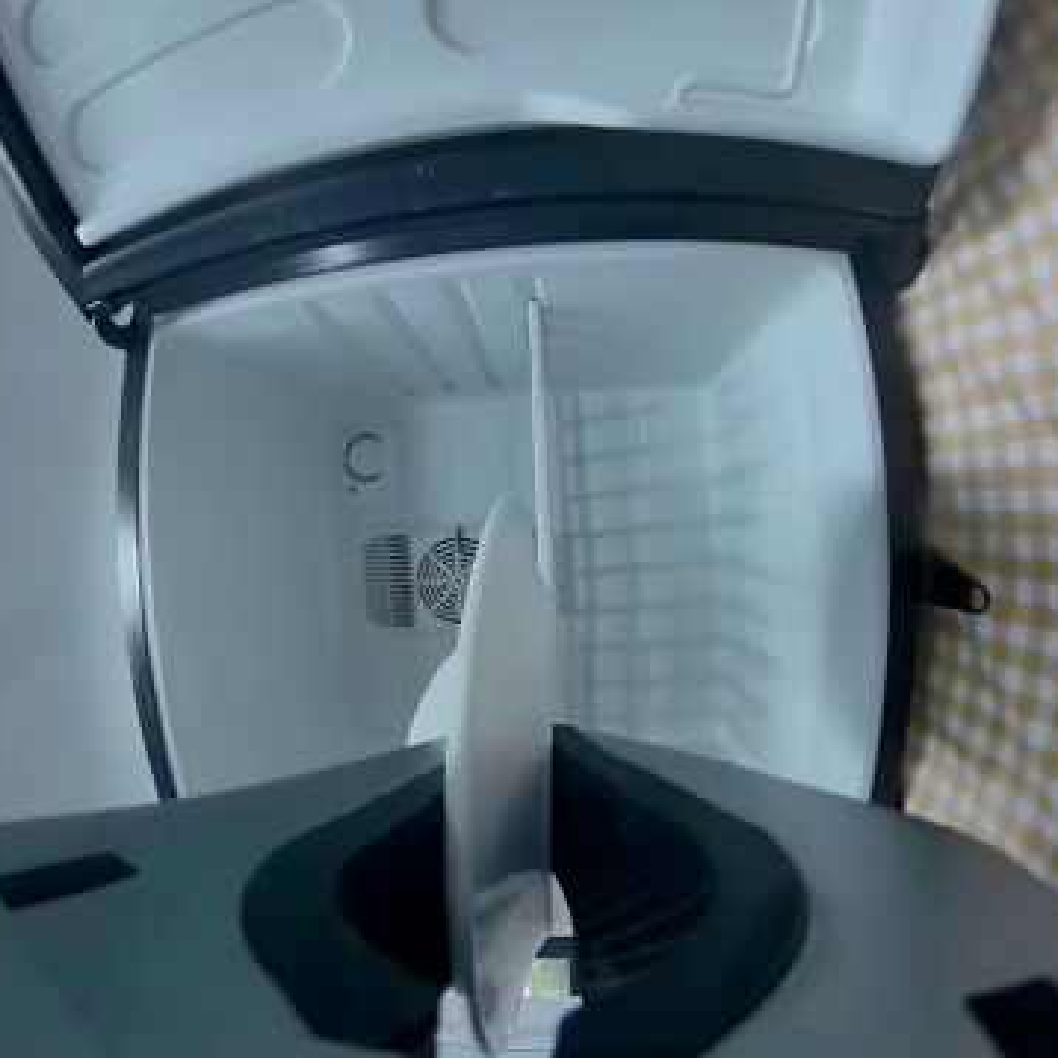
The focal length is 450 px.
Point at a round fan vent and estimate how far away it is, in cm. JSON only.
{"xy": [444, 568], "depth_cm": 41.2}
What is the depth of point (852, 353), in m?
0.201
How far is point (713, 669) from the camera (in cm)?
39.7
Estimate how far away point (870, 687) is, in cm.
19.8
